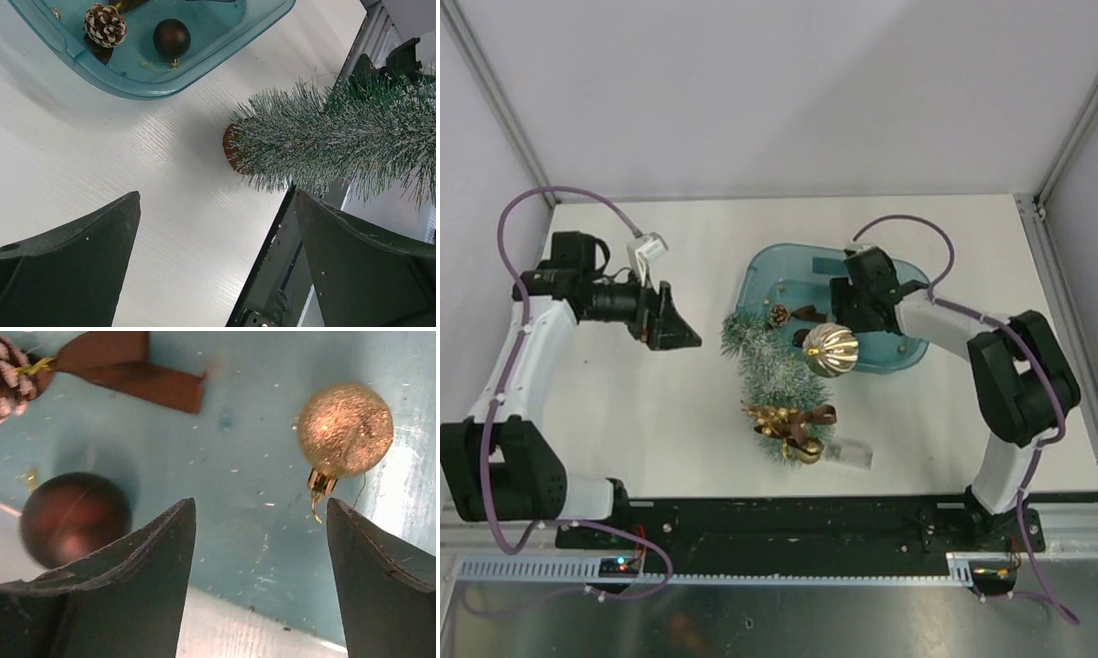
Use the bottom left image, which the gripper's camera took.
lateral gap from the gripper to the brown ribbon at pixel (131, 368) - Left: 5.7cm.
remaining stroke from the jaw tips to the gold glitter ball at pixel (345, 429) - 1.7cm.
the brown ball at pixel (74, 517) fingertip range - 8.0cm.
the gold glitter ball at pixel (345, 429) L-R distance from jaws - Right: 3.2cm.
